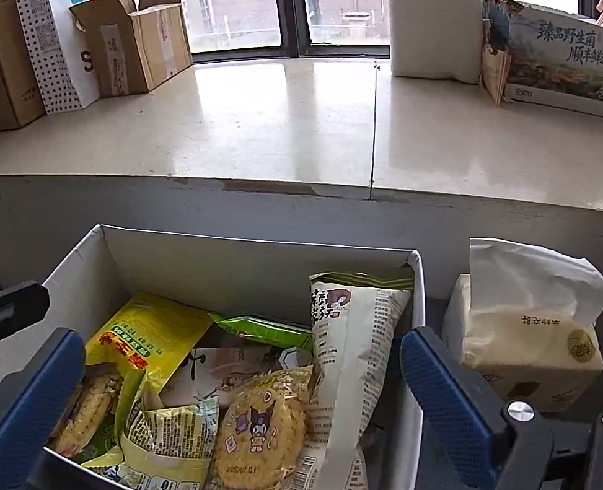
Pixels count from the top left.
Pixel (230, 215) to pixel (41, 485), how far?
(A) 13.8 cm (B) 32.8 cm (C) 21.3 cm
B
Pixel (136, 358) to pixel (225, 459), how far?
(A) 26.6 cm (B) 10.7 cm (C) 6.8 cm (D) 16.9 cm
B
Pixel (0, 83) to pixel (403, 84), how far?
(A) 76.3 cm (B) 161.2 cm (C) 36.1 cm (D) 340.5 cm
A
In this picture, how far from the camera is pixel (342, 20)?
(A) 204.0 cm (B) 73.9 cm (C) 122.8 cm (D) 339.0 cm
B
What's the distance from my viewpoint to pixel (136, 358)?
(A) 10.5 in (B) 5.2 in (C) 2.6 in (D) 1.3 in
A
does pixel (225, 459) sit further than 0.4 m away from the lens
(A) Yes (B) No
B
